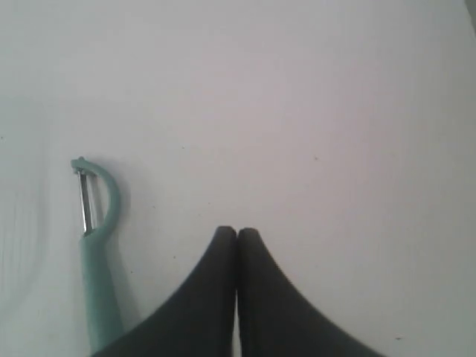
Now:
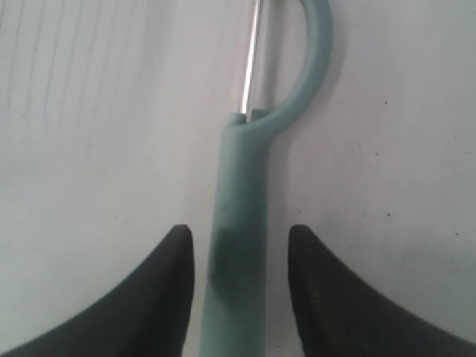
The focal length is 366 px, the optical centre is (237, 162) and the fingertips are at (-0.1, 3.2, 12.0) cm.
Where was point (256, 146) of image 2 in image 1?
[94, 242]
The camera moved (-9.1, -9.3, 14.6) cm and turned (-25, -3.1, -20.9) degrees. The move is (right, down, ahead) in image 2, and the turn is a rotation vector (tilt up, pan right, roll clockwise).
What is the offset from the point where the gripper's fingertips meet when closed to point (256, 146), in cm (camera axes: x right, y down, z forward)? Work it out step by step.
In image 1: (94, 242)
Lens distortion: small
With the camera's turn undone = (94, 242) rotated by (25, 3.1, 20.9) degrees = (122, 29)
Parallax in x = 122 - 256 = -134 px
Pixels from centre = 122 - 237 = -115 px
Depth = (focal length * move right - pixels from centre * move ahead) / parallax = (366 * (-9.1) - (-115) * 14.6) / (-134) = (-3330.6 - (-1679)) / (-134) = -1651.6 / (-134) = 12.3 cm
Right of the camera = (x - centre x) * depth / focal length = (256 - 237) * 12.3 / 366 = 0.6 cm
Down from the camera = (y - centre y) * depth / focal length = (146 - 162) * 12.3 / 366 = -0.5 cm
From the fingertips = (right, down, depth) - fingertips = (0.6, -0.5, 12.3) - (-0.1, 3.2, 12.0) = (0.7, -3.7, 0.3) cm
Between the fingers? no
